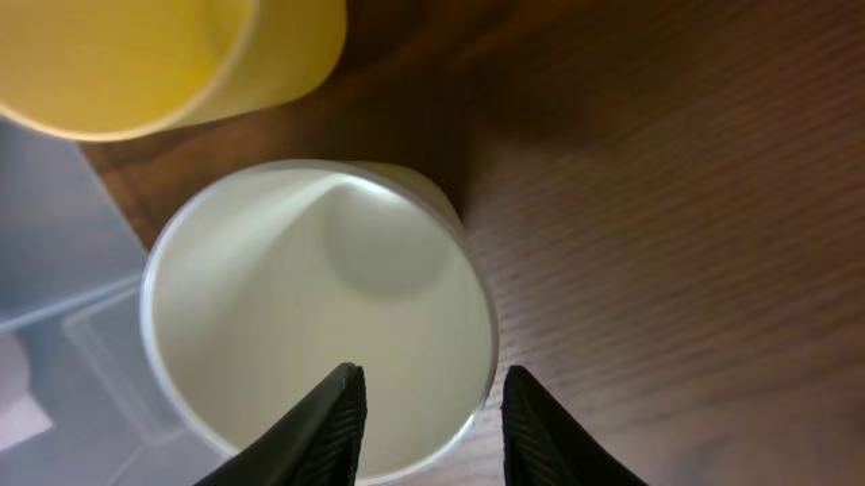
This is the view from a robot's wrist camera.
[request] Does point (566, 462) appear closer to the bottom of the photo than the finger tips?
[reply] Yes.
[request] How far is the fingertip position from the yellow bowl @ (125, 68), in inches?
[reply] Approx. 4.6 inches.
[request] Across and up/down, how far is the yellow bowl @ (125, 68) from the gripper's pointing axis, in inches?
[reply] 3.2 inches to the left, then 2.6 inches up.
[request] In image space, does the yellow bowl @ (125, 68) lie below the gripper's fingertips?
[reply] No.
